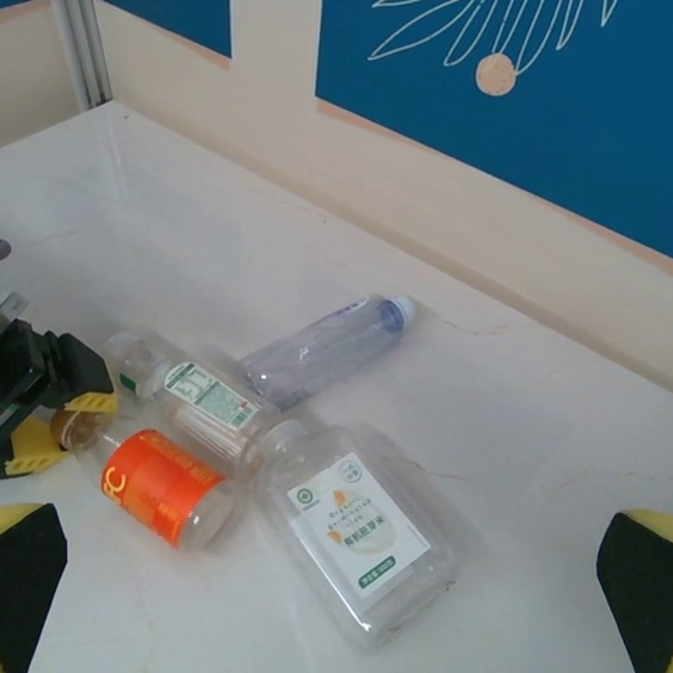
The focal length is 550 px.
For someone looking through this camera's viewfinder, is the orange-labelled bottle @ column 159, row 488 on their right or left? left
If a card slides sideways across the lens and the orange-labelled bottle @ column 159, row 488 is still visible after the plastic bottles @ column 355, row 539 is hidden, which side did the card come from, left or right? right
